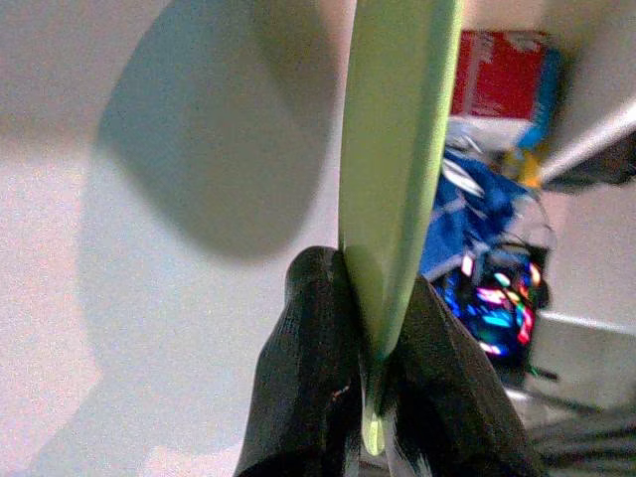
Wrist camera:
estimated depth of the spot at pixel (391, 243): 6.0 cm.
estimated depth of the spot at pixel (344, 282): 7.8 cm.
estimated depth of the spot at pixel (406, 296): 6.2 cm.
